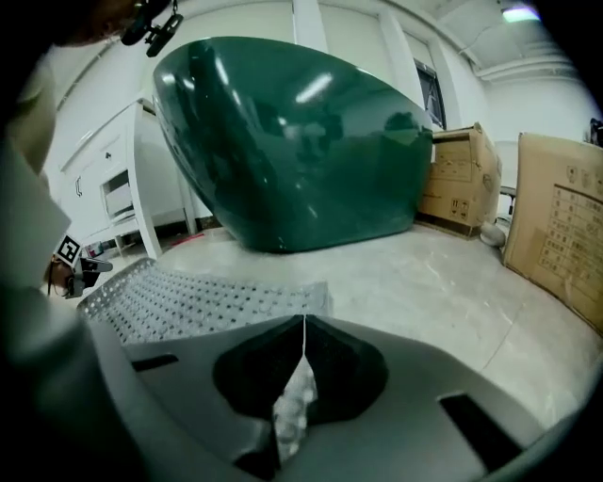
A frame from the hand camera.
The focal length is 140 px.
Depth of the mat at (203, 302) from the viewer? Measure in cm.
25.7 centimetres
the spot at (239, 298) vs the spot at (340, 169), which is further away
the spot at (340, 169)
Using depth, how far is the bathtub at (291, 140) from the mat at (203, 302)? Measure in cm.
40.8 centimetres
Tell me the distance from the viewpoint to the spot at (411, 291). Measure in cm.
25.8 centimetres
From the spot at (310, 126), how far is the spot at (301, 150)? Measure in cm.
6.0 centimetres
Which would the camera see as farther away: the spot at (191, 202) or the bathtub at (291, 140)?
the spot at (191, 202)
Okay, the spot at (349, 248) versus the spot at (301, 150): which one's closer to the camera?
the spot at (301, 150)
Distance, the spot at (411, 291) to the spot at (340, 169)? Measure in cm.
34.5 centimetres
